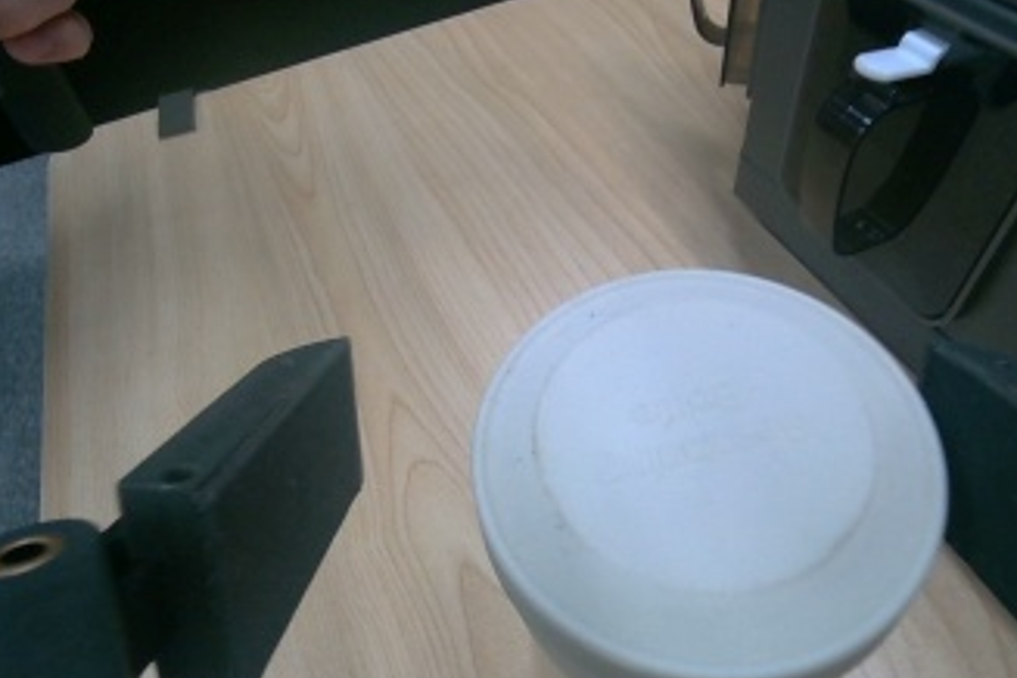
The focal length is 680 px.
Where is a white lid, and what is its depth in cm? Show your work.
Location: (710, 486)
Opposite edges: (489, 389), (928, 565)
Apparent span = √((928 − 489)² + (565 − 389)²) = 473 px
True span ≈ 6.7 cm
Distance = focal length × true span / apparent span = 680 × 6.7 / 473 = 9.6 cm
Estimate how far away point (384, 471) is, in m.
0.257
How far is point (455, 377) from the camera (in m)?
0.283
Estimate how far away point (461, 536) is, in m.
0.238
